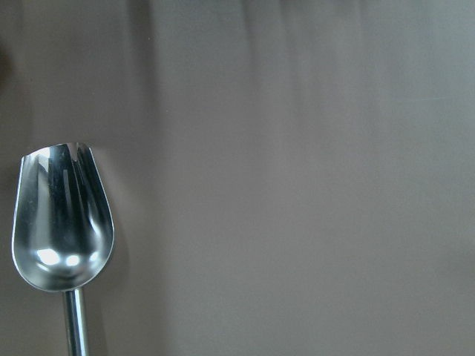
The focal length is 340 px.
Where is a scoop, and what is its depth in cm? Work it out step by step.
Location: (63, 227)
Edge pixels: (11, 244), (111, 252)
Apparent span = √((111 - 11)² + (252 - 244)²) = 100 px
True span ≈ 9.7 cm
Distance = focal length · true span / apparent span = 340 · 9.7 / 100 = 33.0 cm
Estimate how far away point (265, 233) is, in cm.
37.6
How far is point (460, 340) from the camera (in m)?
0.384
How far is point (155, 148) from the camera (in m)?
0.372
